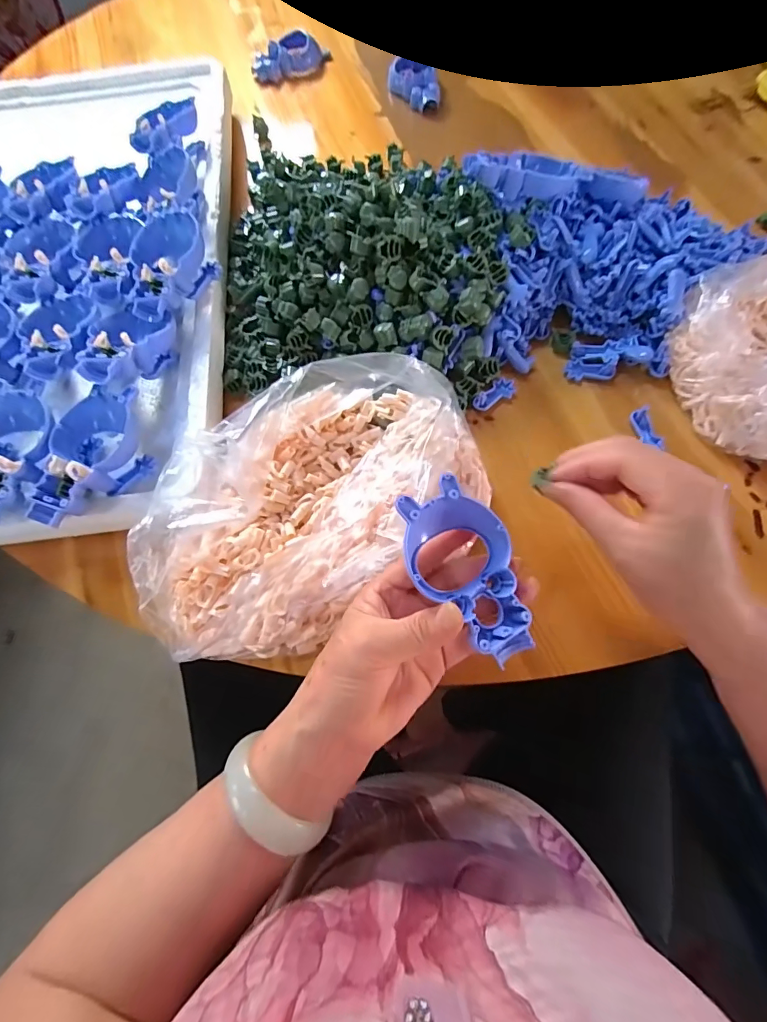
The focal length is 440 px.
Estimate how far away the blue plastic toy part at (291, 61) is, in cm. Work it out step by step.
Endpoints: (253, 77), (321, 46)
Actual size ≈ 9.5 cm
Size in pixels = √((321 − 253)² + (77 − 46)²) = 75 px
Distance from the camera = focal length × actual size / size in pixels = 440 × 9.5 / 75 = 55.7 cm
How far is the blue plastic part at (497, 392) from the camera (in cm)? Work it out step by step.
Endpoints: (472, 405), (514, 384)
Actual size ≈ 4.0 cm
Size in pixels = √((514 − 472)² + (405 − 384)²) = 47 px
Distance from the camera = focal length × actual size / size in pixels = 440 × 4.0 / 47 = 37.4 cm
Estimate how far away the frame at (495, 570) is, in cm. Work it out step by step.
Endpoints: (442, 475), (530, 649)
Actual size ≈ 10.7 cm
Size in pixels = √((530 − 442)² + (649 − 475)²) = 195 px
Distance from the camera = focal length × actual size / size in pixels = 440 × 10.7 / 195 = 24.1 cm
